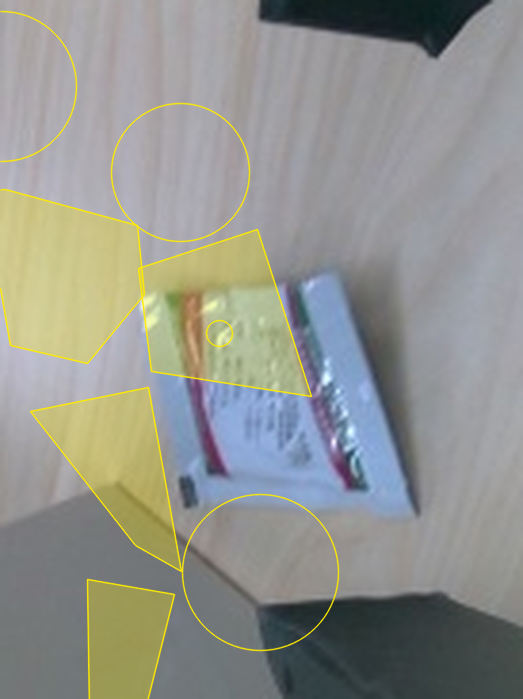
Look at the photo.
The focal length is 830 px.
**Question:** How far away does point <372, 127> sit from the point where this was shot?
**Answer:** 210 millimetres

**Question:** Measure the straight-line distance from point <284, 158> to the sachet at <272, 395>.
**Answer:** 65 millimetres

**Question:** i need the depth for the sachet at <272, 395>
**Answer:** 235 millimetres

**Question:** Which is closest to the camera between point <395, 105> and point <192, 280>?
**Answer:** point <395, 105>

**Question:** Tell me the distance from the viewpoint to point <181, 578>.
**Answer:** 265 millimetres

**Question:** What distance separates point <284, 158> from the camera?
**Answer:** 228 millimetres

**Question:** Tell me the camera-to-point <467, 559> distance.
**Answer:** 216 millimetres

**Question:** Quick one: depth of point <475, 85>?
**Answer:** 192 millimetres

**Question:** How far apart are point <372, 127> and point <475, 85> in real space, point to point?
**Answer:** 28 millimetres

